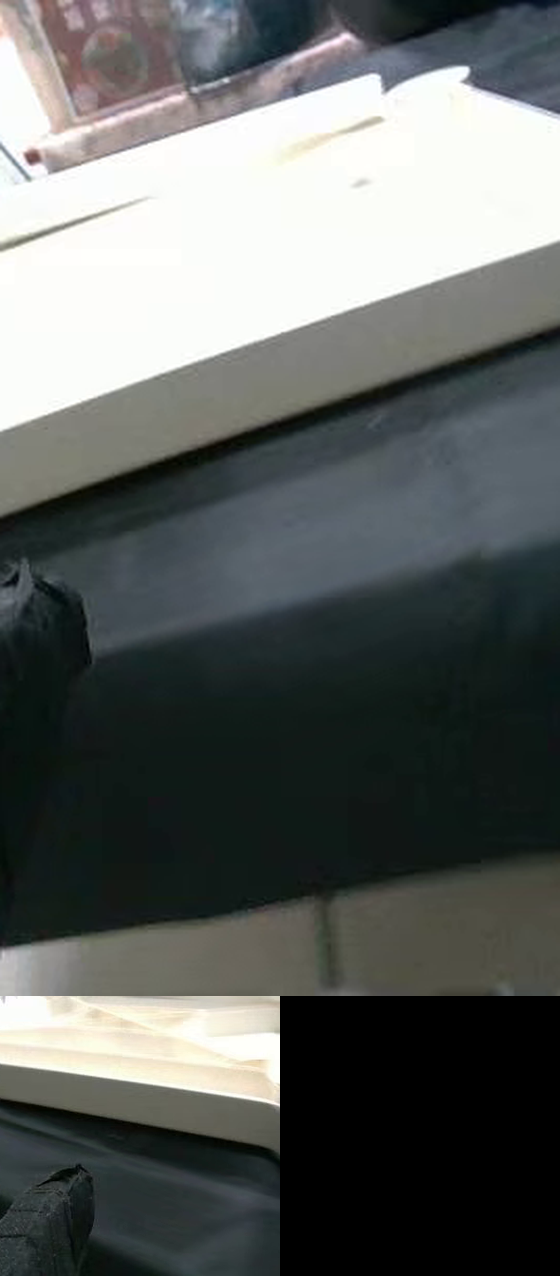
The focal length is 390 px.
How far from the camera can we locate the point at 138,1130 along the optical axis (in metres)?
0.237

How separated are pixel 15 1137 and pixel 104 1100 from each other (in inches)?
2.33

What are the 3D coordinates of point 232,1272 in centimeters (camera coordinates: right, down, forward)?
(3.3, 4.8, 13.2)

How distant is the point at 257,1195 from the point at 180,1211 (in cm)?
3.6

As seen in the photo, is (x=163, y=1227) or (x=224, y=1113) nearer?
(x=163, y=1227)

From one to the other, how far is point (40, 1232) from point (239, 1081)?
193 millimetres

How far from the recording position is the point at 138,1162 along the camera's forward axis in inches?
7.99

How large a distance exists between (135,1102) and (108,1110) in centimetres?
2.1

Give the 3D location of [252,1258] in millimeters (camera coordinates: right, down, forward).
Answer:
(42, 45, 136)

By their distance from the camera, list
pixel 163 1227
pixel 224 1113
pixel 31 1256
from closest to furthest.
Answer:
1. pixel 31 1256
2. pixel 163 1227
3. pixel 224 1113

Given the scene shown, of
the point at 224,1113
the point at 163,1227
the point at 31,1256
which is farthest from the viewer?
the point at 224,1113

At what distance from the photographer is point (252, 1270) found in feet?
0.432

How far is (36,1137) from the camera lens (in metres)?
0.243

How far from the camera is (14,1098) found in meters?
0.298

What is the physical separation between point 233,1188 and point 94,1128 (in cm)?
10.6

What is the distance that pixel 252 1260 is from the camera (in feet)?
0.445

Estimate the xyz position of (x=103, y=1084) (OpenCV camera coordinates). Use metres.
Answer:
(-0.023, -0.034, 0.255)

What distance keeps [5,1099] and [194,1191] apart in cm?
18.9

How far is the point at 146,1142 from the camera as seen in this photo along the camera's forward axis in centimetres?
22.2

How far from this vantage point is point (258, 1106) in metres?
0.207

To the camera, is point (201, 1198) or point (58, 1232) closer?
point (58, 1232)

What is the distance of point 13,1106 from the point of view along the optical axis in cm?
29.2

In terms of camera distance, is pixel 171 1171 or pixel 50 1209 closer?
pixel 50 1209
